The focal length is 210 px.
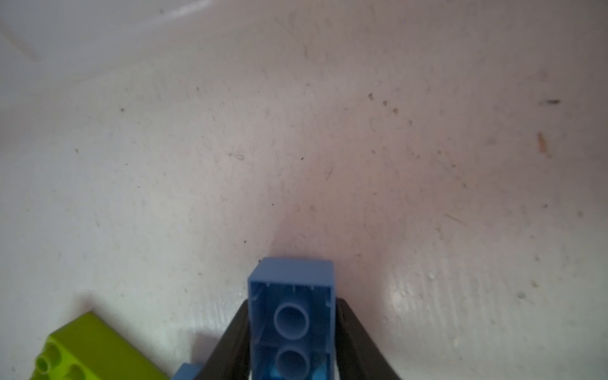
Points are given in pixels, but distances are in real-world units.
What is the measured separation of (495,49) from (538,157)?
4.1 cm

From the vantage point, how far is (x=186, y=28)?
98 mm

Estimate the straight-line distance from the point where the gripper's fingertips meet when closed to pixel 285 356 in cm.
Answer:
1.6

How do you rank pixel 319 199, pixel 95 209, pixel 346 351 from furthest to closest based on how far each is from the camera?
pixel 95 209 > pixel 319 199 > pixel 346 351

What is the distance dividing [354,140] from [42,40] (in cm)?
16.4

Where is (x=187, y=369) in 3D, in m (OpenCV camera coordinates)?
(-0.052, 0.084, 0.106)

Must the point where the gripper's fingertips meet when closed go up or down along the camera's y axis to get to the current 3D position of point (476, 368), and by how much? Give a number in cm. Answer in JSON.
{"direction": "down", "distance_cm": 2.0}

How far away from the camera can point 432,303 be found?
0.090 m

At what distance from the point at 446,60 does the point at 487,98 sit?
0.81 inches

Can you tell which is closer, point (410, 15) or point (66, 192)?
point (410, 15)

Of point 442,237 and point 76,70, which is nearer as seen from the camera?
point 442,237

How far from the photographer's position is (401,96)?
0.281 ft

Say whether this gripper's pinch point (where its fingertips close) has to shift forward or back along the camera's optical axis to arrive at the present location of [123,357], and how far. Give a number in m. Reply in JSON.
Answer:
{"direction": "forward", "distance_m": 0.019}

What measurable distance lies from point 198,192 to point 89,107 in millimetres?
72

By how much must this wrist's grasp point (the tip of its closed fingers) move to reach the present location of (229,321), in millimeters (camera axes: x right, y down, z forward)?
(-31, 13, 14)

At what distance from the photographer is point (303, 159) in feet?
0.310

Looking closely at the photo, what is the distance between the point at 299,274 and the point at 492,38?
0.110 meters

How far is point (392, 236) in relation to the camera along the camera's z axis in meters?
0.091

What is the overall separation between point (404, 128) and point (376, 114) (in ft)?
0.041

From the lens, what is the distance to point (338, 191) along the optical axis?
0.093 metres

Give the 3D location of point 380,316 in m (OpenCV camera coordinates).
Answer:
(0.039, 0.053, 0.094)

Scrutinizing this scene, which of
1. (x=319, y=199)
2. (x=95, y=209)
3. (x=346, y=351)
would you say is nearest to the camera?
(x=346, y=351)

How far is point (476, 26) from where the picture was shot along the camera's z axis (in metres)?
0.079

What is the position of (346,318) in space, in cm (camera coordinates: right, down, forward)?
(2.0, 4.5, 7.8)

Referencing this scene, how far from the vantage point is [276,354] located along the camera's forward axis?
0.085 m

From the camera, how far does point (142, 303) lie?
11.6 centimetres
